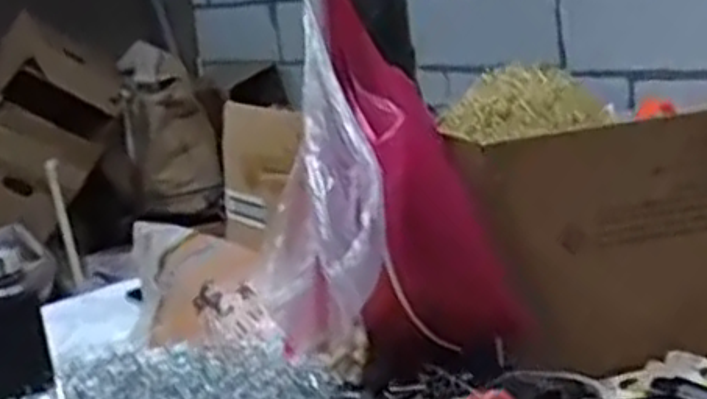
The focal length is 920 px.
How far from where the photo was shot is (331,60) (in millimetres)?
765

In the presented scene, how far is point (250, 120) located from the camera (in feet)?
3.745

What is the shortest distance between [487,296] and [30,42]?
2.171 metres

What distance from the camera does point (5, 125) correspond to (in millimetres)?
2537

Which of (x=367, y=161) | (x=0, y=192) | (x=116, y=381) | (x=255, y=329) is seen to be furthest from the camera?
(x=0, y=192)

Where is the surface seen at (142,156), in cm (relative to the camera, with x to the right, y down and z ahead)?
(-64.5, -13.2, 285.0)

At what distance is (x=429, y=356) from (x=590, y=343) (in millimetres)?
186

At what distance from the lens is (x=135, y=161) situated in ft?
9.329

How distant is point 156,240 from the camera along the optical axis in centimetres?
106.8

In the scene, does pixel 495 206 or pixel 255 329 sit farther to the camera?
pixel 255 329

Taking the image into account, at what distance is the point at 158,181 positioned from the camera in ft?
9.476

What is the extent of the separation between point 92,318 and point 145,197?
168.2 cm

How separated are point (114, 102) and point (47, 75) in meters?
0.217

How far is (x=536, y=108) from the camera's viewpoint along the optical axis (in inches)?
48.26

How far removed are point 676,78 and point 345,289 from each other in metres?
1.267

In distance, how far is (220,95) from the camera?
2.892 m

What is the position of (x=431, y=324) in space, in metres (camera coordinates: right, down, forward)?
(0.066, 0.106, 0.776)

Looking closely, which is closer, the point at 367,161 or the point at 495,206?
the point at 367,161

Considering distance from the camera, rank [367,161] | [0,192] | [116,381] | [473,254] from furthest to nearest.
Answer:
[0,192], [473,254], [367,161], [116,381]

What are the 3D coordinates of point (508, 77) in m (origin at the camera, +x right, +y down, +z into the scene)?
(0.212, -0.168, 1.259)

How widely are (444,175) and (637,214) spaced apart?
218 mm

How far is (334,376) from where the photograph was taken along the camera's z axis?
0.721 metres
